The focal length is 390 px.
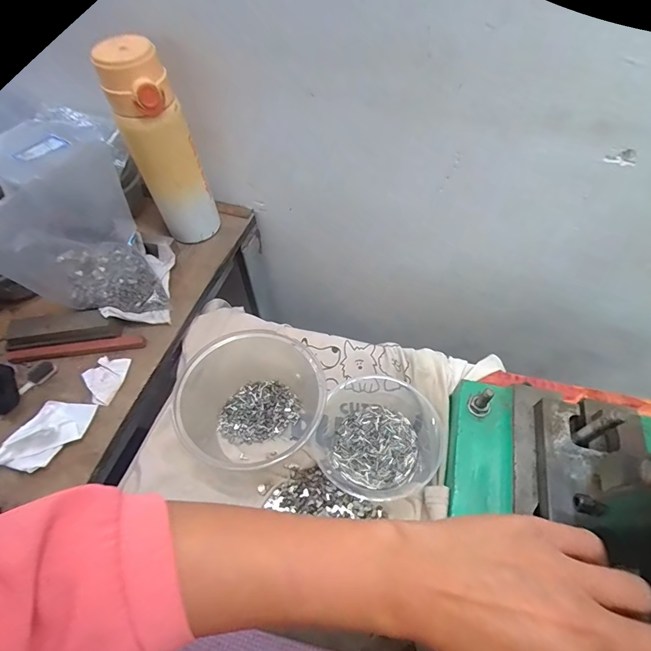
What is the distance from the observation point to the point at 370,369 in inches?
18.29

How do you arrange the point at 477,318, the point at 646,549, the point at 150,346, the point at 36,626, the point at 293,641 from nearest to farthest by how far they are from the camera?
the point at 36,626, the point at 646,549, the point at 293,641, the point at 150,346, the point at 477,318

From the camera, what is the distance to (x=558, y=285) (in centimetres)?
51.5

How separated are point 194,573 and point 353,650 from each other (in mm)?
207

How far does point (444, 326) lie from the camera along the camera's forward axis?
2.094ft

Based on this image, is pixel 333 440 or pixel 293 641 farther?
pixel 333 440

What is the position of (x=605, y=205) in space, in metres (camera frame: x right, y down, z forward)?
(0.294, -0.126, 0.409)

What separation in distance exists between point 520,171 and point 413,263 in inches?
8.46

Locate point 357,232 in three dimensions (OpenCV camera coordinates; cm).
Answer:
(4.9, -14.1, 59.3)

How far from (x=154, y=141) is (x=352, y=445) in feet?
1.23

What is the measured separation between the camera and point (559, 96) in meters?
0.33

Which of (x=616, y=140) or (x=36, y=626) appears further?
(x=616, y=140)

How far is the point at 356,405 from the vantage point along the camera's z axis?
44.5 cm

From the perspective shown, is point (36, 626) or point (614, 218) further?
point (614, 218)

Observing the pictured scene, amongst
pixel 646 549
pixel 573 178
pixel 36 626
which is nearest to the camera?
pixel 36 626

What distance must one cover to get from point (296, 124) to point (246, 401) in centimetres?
33.6

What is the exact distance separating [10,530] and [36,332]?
30.1cm

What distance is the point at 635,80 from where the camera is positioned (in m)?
0.31

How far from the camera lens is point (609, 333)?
0.53 metres

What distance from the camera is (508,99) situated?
0.34 m

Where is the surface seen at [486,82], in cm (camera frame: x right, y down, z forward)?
(14.1, -21.2, 34.1)

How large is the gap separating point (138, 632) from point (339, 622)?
0.306ft

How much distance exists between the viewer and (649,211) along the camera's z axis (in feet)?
1.31
